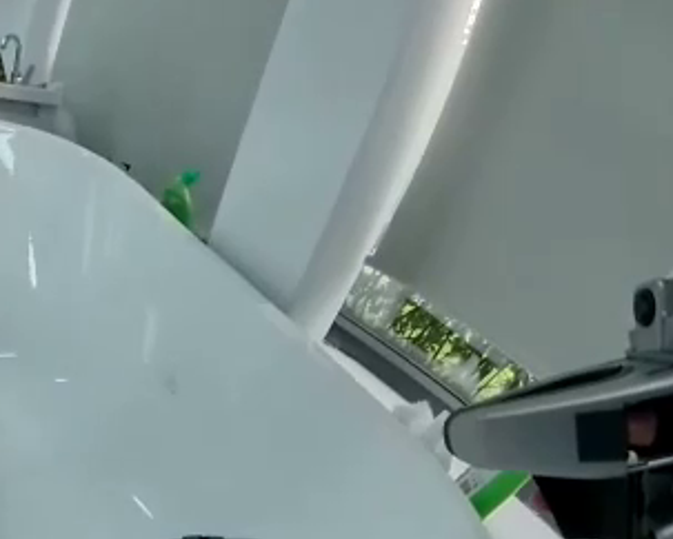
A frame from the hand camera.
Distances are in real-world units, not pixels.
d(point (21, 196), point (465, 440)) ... 34 inches.
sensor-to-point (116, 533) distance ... 13 inches.
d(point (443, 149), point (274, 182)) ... 11 inches.
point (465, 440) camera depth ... 6 inches.
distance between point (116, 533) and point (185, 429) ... 9 inches.
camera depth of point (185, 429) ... 18 inches.
